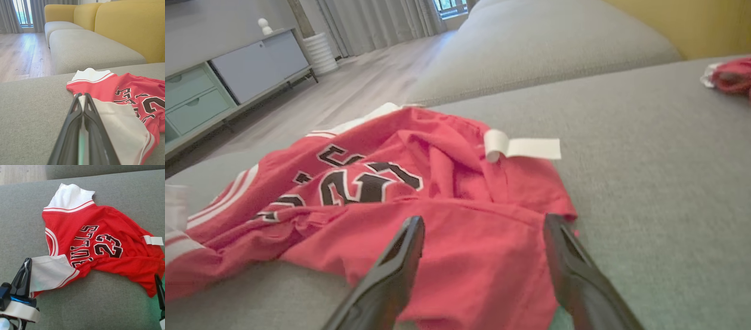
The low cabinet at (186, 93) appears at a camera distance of 1.865 meters.
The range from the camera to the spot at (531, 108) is 0.317 meters.
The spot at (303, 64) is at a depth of 2.852 meters.
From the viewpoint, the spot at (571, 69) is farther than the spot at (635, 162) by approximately 0.329 meters.
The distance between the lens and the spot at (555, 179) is 0.178 meters.
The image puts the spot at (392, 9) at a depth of 3.584 meters.
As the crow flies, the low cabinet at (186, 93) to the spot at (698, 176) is 2.490 meters.
